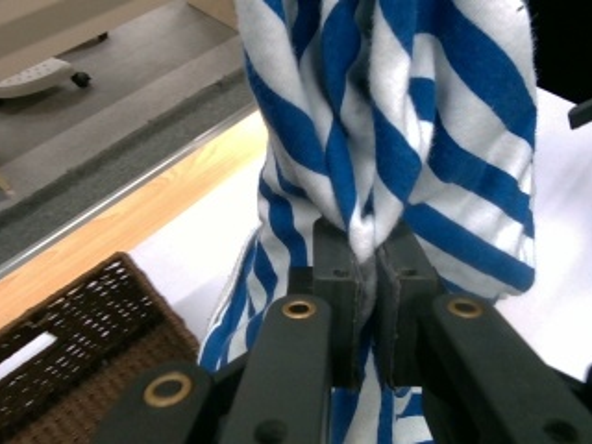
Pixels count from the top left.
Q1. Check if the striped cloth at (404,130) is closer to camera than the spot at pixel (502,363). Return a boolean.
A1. False

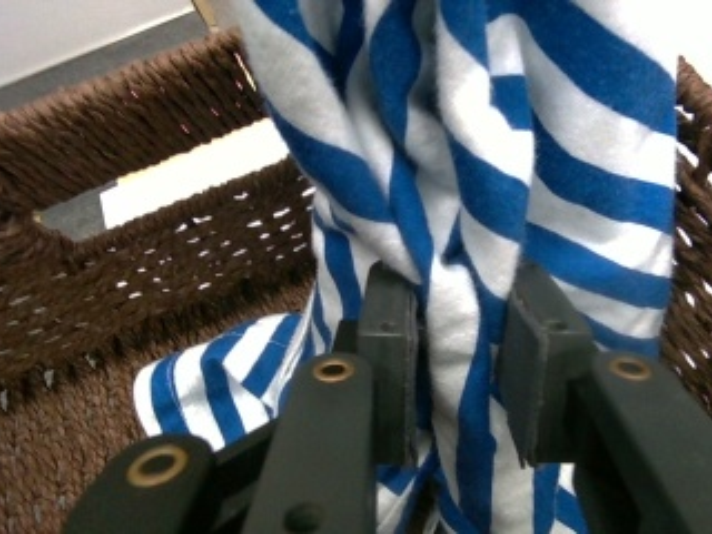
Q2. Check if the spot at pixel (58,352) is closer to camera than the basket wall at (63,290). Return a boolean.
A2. False

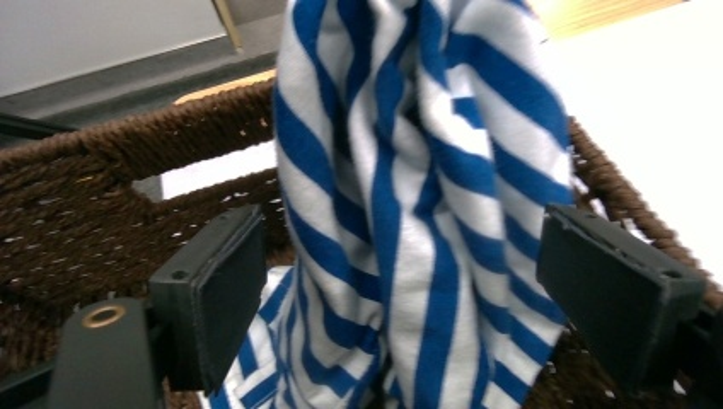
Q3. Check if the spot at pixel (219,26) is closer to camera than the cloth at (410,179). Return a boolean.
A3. False

